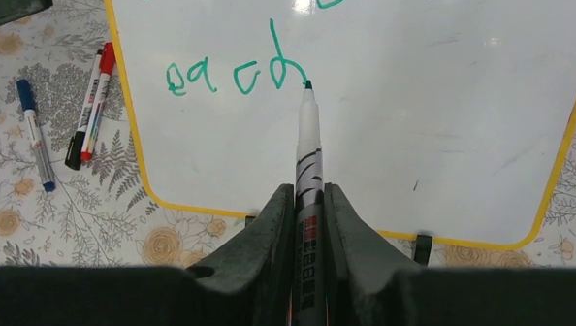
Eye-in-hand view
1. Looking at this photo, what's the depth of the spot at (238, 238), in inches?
3.9 in
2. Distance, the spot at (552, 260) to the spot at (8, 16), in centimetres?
46.8 cm
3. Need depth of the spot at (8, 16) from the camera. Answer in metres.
0.282 m
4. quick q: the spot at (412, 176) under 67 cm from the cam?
Yes
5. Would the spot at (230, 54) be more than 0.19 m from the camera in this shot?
Yes
